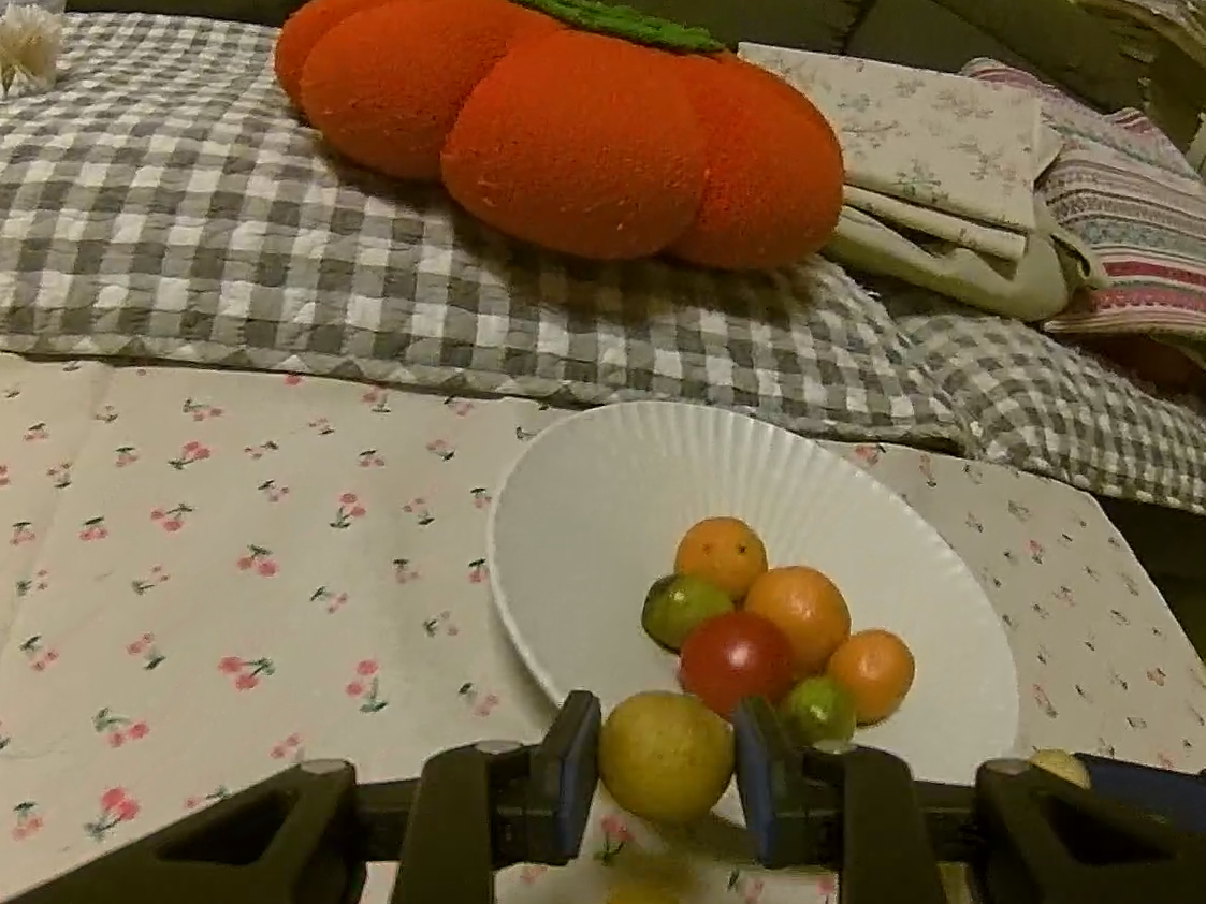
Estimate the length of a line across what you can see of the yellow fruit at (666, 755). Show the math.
True size ≈ 2.6 cm
Edges: (666, 693), (666, 825)
Size in the image = 825 - 693 = 132 px
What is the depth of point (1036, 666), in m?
0.375
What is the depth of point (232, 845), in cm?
7.7
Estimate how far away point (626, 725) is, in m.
0.146
